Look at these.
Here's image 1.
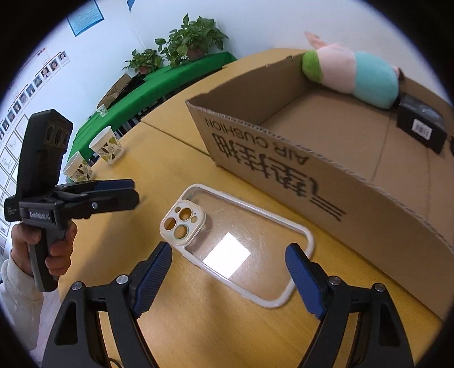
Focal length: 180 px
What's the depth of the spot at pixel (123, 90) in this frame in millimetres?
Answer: around 915 mm
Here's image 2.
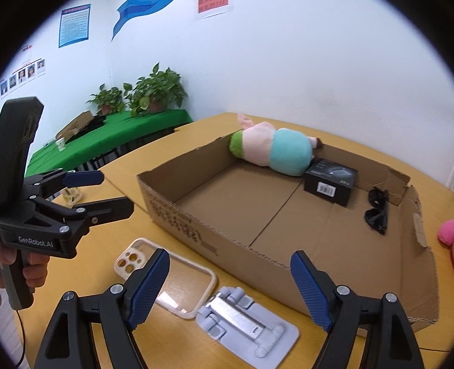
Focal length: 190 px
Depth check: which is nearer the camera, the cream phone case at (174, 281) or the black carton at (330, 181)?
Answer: the cream phone case
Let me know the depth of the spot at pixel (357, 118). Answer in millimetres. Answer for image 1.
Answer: around 193 mm
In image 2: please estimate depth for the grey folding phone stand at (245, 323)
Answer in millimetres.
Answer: around 151 mm
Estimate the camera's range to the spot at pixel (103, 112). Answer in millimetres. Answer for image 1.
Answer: around 767 mm
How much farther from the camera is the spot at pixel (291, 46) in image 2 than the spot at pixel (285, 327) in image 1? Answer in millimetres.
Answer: 500 mm
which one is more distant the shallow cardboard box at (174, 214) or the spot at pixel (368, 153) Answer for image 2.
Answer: the spot at pixel (368, 153)
